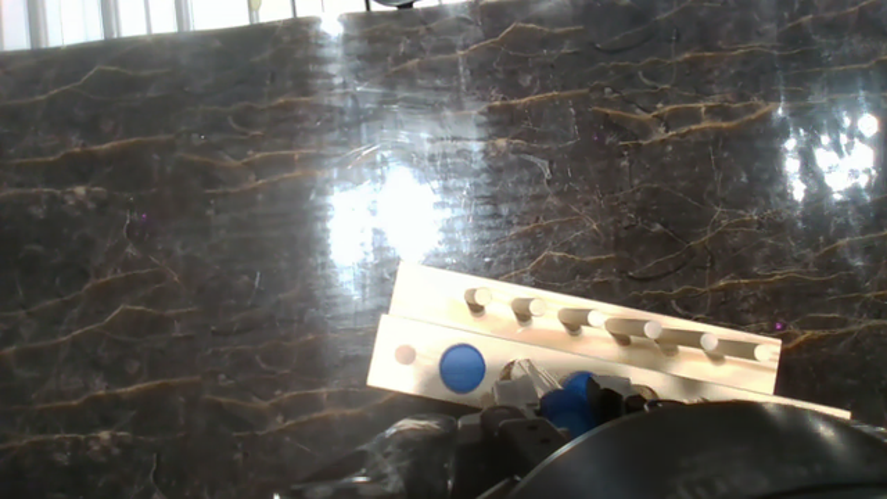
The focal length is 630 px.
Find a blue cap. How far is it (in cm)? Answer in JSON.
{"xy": [463, 366], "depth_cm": 27.6}
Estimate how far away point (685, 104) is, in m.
0.40
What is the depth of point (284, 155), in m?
0.39
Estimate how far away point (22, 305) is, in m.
0.38
